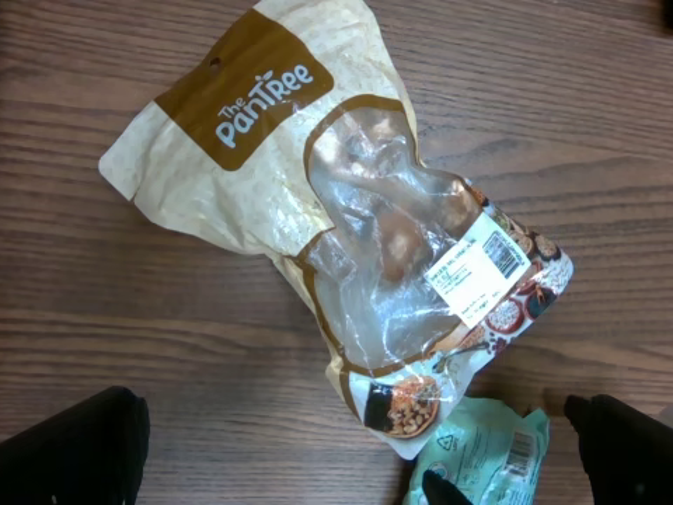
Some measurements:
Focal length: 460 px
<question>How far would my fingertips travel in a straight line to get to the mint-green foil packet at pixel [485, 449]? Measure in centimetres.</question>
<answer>19.3</answer>
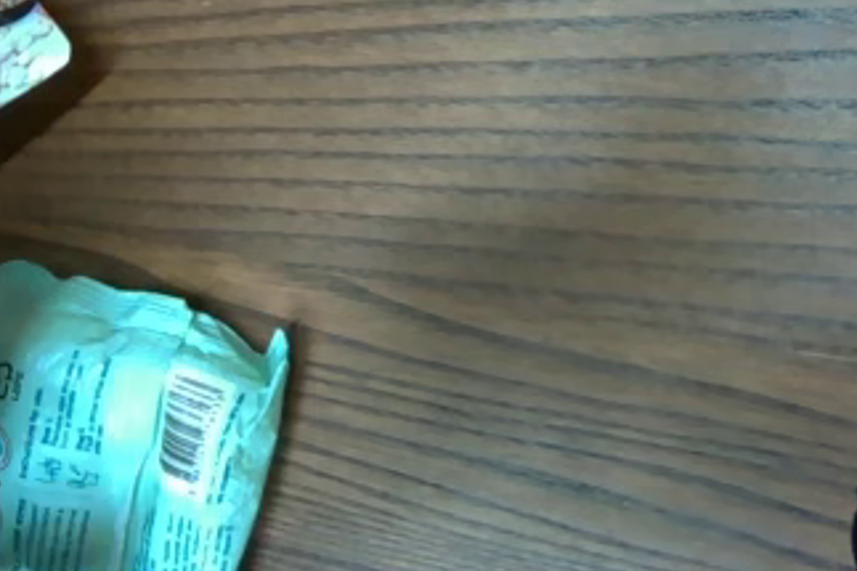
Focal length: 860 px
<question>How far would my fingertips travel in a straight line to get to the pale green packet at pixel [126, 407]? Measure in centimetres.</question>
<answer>13.8</answer>
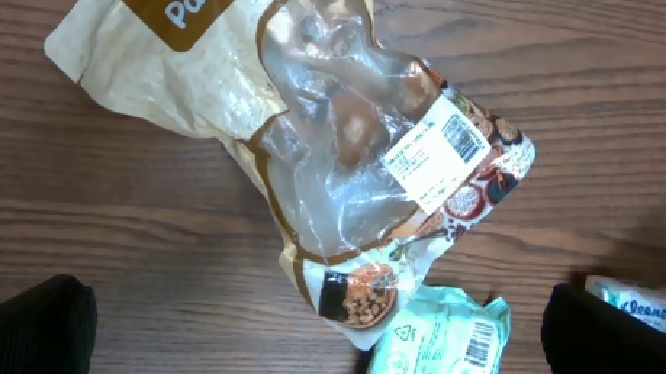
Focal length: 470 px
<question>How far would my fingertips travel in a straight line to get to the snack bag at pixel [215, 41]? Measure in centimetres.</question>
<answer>13.3</answer>
